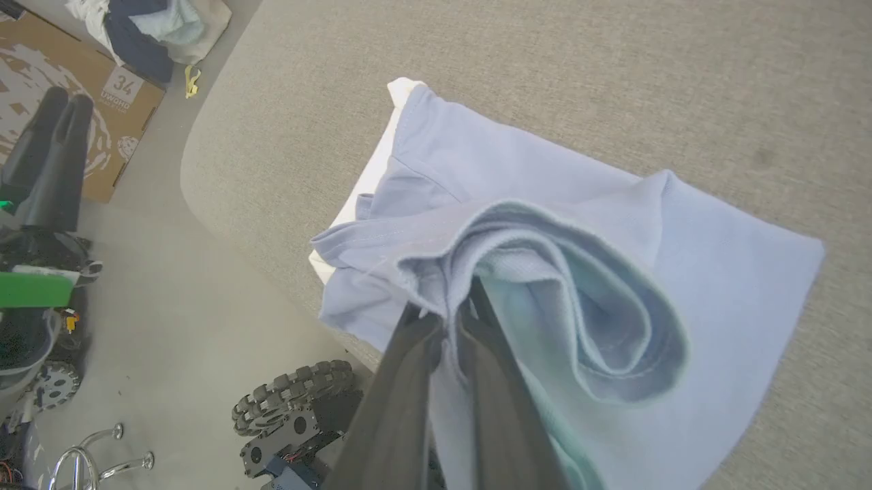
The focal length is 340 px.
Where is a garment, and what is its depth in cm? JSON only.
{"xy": [682, 254], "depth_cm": 17.2}
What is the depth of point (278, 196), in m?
0.34
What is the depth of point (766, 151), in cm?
17.4
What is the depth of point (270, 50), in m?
0.40
